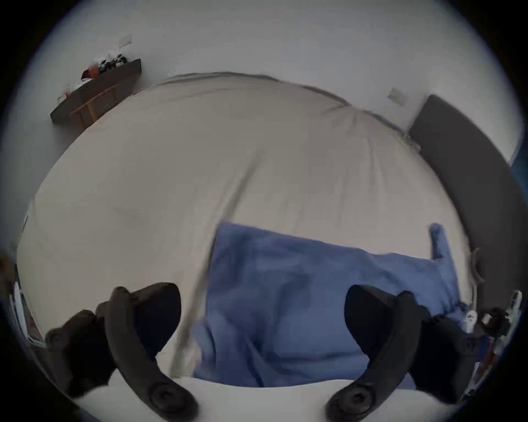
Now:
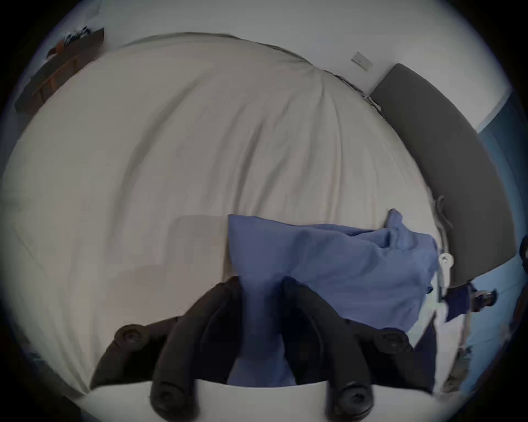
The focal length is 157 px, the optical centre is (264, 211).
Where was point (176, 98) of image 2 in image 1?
[240, 202]
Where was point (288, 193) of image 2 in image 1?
hidden
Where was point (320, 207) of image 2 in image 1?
hidden
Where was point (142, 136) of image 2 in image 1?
[212, 262]
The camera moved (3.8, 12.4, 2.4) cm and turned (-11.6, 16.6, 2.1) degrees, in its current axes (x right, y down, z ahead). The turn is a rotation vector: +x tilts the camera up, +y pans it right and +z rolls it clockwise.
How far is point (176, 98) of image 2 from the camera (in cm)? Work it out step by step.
In image 1: (240, 202)
Lens distortion: too large to triangulate
Depth by eye ~ 18.0 cm
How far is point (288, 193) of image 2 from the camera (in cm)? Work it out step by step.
In image 1: hidden, so can't triangulate
Depth by eye ~ 17.3 cm
